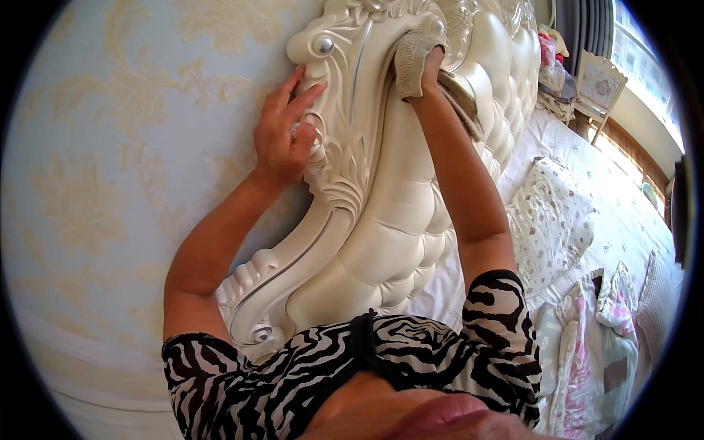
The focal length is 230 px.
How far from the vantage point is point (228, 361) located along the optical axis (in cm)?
20.8

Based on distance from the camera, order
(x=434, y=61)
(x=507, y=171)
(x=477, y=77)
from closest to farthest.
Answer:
(x=434, y=61), (x=477, y=77), (x=507, y=171)

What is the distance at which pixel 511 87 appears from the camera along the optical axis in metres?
0.508

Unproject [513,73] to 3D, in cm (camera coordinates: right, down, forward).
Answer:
(55.1, -45.6, 47.5)

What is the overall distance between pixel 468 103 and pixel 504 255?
0.844 feet

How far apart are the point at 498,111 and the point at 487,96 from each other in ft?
0.312

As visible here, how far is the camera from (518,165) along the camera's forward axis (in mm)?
943

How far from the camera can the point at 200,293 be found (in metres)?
0.262

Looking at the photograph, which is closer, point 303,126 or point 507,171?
point 303,126

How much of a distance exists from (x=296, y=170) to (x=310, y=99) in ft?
0.293

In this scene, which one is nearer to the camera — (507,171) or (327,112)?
(327,112)

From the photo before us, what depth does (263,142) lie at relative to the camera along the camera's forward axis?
0.251m

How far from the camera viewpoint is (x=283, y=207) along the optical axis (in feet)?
1.369

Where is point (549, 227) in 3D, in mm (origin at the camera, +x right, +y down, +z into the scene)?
(857, 59, 655)

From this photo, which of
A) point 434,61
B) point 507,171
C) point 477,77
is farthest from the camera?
point 507,171

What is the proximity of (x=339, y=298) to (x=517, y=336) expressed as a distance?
13.87 inches

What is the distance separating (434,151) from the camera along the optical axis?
0.285 meters

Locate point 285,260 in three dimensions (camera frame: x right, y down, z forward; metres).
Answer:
(-0.101, 0.082, 0.370)

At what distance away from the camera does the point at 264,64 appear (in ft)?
0.791

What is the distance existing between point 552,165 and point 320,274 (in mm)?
1174

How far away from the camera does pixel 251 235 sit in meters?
0.401

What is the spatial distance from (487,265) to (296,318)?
38.9 cm
